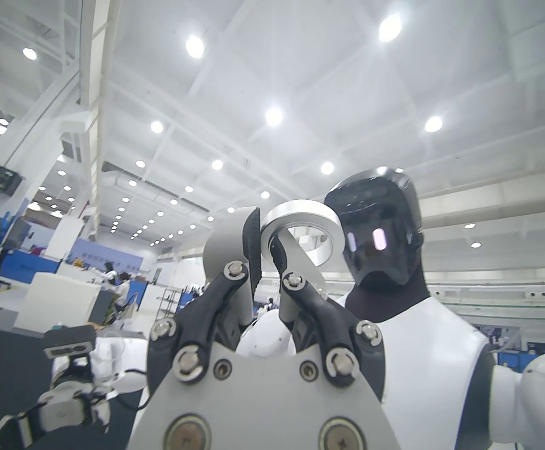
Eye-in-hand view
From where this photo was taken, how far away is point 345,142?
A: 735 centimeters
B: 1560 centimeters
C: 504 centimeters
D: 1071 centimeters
C
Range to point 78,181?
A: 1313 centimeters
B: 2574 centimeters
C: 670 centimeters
C
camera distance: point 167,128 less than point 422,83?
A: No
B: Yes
A
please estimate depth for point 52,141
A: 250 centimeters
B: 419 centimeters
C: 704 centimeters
B
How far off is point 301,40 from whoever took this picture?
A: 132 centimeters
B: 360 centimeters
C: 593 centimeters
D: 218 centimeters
B
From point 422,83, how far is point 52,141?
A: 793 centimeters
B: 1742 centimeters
A
